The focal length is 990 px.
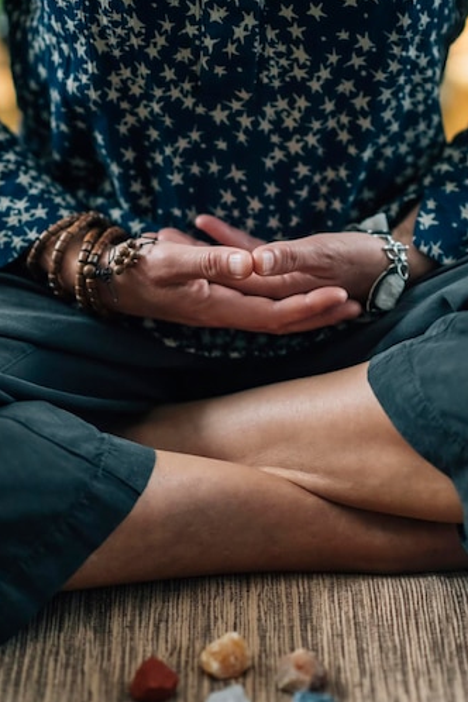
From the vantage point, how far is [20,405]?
0.86 metres

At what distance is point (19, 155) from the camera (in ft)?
3.42

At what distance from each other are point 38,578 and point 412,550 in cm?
33

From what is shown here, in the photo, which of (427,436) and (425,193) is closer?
(427,436)

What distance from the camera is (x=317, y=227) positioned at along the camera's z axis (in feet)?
3.36

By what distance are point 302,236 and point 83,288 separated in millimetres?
235

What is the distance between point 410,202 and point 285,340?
0.20 metres

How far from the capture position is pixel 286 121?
0.96 meters

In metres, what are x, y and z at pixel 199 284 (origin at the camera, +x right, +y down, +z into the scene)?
(-0.03, -0.06, 0.92)

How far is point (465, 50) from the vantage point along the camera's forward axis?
170 cm

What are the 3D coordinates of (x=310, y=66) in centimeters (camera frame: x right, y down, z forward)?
(7, -27, 94)

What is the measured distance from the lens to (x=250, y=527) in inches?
33.8

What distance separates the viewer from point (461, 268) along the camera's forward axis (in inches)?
37.9

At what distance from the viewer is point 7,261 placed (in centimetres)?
99

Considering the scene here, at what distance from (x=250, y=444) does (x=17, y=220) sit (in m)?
0.32

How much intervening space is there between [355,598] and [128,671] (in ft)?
0.68

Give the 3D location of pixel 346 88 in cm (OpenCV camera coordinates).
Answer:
(11, -25, 96)

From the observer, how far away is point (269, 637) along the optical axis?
82 cm

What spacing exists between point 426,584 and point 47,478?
347 millimetres

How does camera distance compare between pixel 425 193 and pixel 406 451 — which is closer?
pixel 406 451
